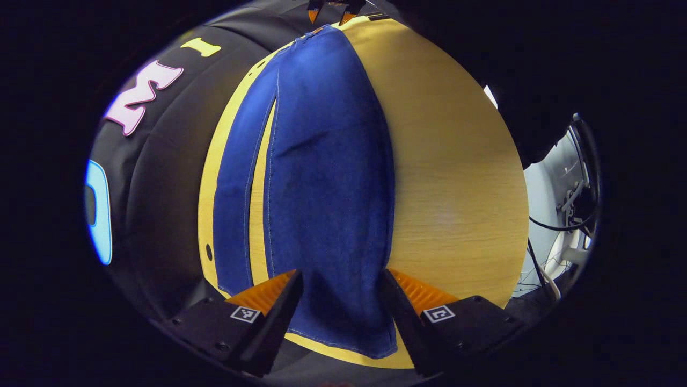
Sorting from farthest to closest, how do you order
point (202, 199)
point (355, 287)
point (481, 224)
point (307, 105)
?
point (202, 199) > point (307, 105) > point (355, 287) > point (481, 224)

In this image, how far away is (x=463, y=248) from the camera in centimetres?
11.8

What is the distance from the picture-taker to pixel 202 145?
41.8 centimetres

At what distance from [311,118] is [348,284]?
0.24m

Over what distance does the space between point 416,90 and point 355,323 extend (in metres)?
0.31

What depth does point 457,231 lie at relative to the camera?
124 millimetres

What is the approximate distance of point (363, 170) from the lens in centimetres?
17.2

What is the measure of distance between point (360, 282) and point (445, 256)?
0.292 ft

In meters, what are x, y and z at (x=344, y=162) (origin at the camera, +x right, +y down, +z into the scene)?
(0.002, -0.043, 0.183)

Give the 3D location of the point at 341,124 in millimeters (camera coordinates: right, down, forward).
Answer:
(-1, -99, 193)

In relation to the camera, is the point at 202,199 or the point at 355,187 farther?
the point at 202,199

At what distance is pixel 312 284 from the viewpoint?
17.6 cm

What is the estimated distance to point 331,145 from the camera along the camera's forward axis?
195mm

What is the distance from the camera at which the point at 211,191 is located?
36.8 cm

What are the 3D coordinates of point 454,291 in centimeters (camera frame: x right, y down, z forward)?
(10.7, 10.2, 11.4)

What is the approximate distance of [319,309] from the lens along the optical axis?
16.5 cm

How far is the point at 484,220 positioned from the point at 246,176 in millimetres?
358

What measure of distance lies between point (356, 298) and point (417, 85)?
288 mm

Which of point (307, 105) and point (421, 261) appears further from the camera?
point (307, 105)

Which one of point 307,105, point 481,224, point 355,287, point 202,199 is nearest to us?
point 481,224

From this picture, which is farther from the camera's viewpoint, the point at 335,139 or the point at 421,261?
the point at 335,139

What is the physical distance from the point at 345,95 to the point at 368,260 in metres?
0.23

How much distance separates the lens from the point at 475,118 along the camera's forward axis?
0.12m
